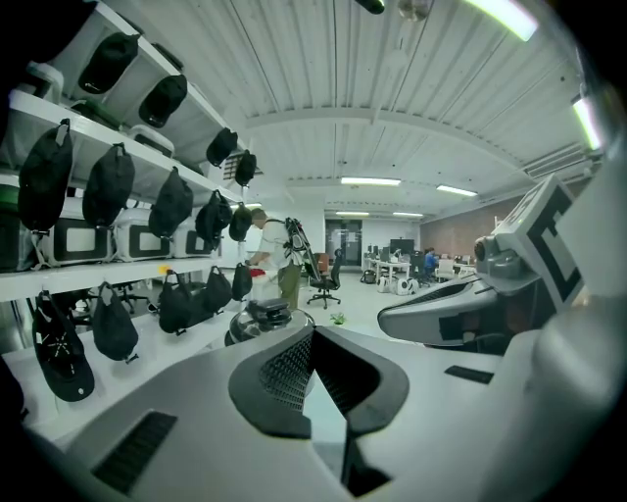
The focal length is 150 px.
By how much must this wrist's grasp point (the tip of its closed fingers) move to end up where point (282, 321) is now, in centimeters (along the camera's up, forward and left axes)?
(-14.2, 28.0, 8.9)

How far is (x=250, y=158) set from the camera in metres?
0.919

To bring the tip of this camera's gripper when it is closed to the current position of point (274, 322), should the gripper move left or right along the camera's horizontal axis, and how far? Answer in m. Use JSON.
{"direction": "left", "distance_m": 0.108}

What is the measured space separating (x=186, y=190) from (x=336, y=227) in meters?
4.722

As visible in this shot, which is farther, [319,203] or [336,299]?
[319,203]

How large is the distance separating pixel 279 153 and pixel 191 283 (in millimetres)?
2670

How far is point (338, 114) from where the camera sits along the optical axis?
1420 mm

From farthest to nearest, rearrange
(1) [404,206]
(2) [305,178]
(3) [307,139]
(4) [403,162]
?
(1) [404,206] > (2) [305,178] > (4) [403,162] > (3) [307,139]

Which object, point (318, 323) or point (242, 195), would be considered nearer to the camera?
point (242, 195)

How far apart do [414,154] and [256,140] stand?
2837 mm

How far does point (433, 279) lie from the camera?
151.72 inches

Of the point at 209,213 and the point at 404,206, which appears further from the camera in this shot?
the point at 404,206

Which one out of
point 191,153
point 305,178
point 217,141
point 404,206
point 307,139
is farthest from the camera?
point 404,206

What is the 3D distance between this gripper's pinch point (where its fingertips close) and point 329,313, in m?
2.625

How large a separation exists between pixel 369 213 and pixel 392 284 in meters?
2.472

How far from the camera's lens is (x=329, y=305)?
9.363 ft

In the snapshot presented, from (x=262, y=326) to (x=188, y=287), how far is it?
2.358 feet

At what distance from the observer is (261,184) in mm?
4090

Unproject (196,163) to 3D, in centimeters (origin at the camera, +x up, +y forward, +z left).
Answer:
(81.2, 104.1, 105.6)

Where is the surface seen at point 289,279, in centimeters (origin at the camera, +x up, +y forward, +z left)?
(-31.4, 160.5, 24.2)

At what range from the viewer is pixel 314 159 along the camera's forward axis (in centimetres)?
268.4

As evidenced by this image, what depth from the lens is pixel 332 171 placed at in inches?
124.10

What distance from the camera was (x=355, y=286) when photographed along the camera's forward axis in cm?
414.5

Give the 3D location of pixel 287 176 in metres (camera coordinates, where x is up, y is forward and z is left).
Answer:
(1.889, 3.502, 0.606)

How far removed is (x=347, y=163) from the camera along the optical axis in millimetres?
2771

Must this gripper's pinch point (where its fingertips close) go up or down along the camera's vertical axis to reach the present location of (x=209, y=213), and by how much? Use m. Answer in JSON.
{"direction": "up", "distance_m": 0.241}

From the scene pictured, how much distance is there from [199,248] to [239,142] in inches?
31.38
